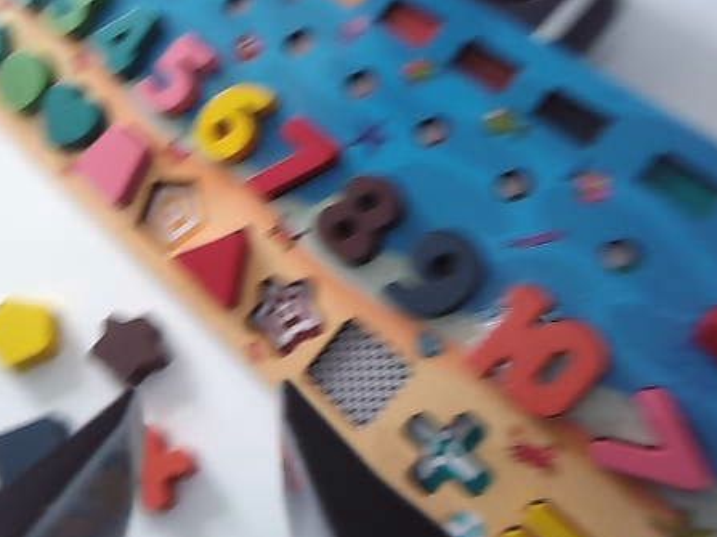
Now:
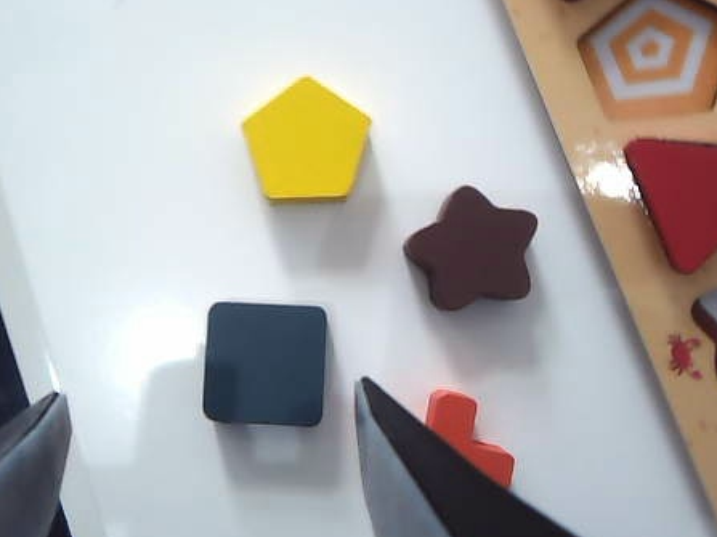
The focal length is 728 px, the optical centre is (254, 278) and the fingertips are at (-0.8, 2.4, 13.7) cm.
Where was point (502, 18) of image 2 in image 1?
[100, 229]
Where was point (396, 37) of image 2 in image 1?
[55, 259]
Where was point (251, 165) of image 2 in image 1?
out of view
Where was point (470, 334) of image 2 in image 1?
[155, 394]
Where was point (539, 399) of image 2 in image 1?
[205, 414]
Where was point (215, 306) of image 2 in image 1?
out of view
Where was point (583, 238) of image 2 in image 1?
[185, 316]
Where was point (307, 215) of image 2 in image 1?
[41, 368]
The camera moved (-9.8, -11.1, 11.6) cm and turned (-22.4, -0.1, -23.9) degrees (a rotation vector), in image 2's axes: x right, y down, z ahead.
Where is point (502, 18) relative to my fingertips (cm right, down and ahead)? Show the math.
In image 1: (100, 229)
Lens distortion: small
With the camera's turn undone = (100, 229) rotated by (22.4, 0.1, 23.9) degrees = (183, -142)
Parallax in x = 183 - 502 = -319 px
Pixels from centre = 183 - 254 = -71 px
Depth = (focal length * move right - pixels from centre * move ahead) / parallax = (728 * (-9.8) - (-71) * 11.6) / (-319) = (-7134.4 - (-823.6)) / (-319) = -6310.8 / (-319) = 19.8 cm
Right of the camera = (x - centre x) * depth / focal length = (502 - 254) * 19.8 / 728 = 6.7 cm
Down from the camera = (y - centre y) * depth / focal length = (18 - 278) * 19.8 / 728 = -7.1 cm
From the fingertips = (right, down, depth) - fingertips = (6.7, -7.1, 19.8) - (-0.8, 2.4, 13.7) = (7.5, -9.5, 6.1) cm
Between the fingers? no
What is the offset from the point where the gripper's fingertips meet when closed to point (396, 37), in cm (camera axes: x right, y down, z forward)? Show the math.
In image 1: (55, 259)
Lens distortion: small
With the camera's turn undone = (55, 259) rotated by (22.4, 0.1, 23.9) degrees = (125, -129)
Parallax in x = 125 - 396 = -271 px
Pixels from centre = 125 - 254 = -129 px
Depth = (focal length * move right - pixels from centre * move ahead) / parallax = (728 * (-9.8) - (-129) * 11.6) / (-271) = (-7134.4 - (-1496.4)) / (-271) = -5638 / (-271) = 20.8 cm
Right of the camera = (x - centre x) * depth / focal length = (396 - 254) * 20.8 / 728 = 4.1 cm
Down from the camera = (y - centre y) * depth / focal length = (37 - 278) * 20.8 / 728 = -6.9 cm
From the fingertips = (right, down, depth) - fingertips = (4.1, -6.9, 20.8) - (-0.8, 2.4, 13.7) = (4.9, -9.3, 7.1) cm
Between the fingers? no
